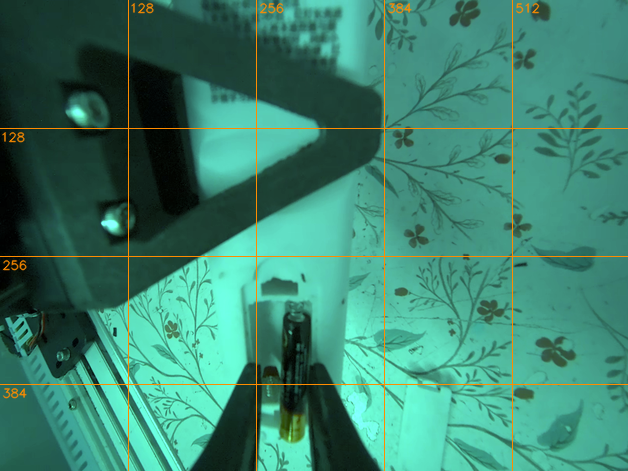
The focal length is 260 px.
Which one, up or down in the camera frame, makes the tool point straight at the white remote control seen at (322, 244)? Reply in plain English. Up.
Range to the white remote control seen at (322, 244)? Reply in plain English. Roughly 80 mm from the viewpoint.
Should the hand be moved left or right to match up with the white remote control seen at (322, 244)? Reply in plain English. Right.
